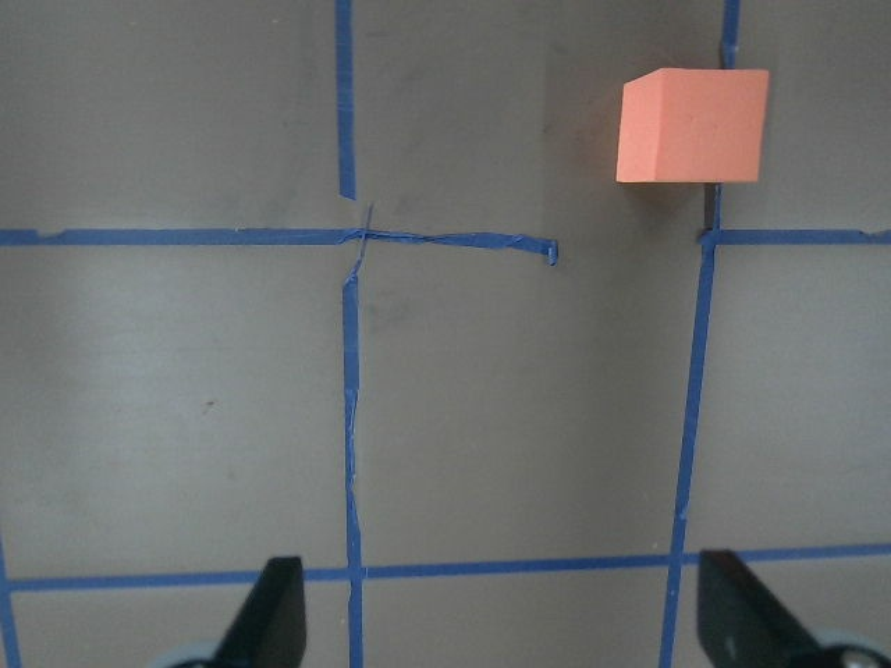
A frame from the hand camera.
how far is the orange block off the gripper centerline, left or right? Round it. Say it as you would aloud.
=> Right by twelve centimetres
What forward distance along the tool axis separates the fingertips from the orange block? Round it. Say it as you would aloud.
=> Twenty-one centimetres
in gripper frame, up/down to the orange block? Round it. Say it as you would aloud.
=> Up by fifteen centimetres
